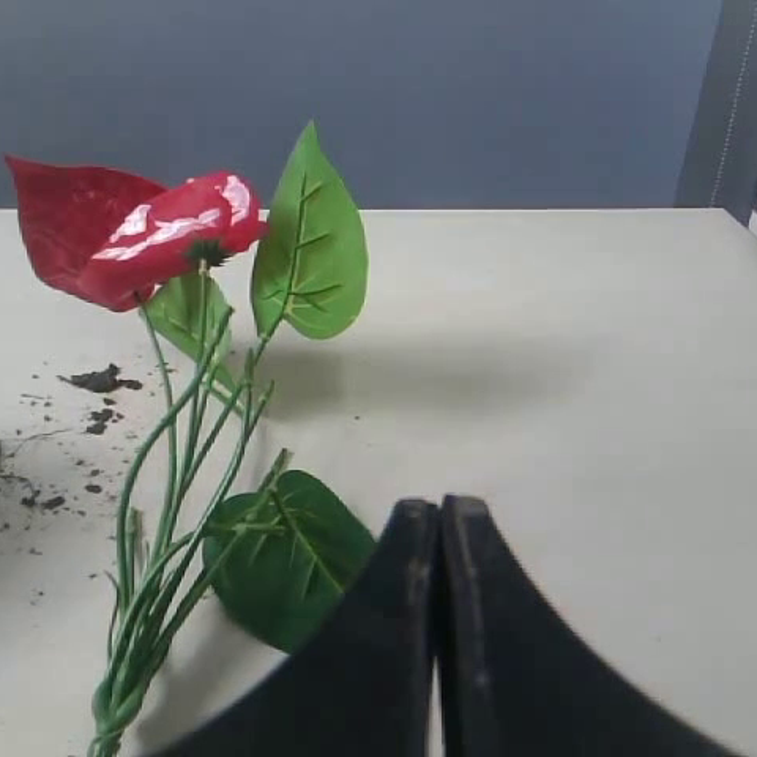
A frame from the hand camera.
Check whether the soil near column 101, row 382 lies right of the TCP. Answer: No
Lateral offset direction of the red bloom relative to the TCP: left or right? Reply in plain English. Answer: The answer is left.
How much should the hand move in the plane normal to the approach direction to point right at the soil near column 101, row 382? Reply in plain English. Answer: You'd move 20.3 centimeters left and 11.4 centimeters down.
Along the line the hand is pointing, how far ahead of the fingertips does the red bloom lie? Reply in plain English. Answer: Around 34.5 centimeters forward.
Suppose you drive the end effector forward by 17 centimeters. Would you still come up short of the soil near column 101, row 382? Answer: Yes
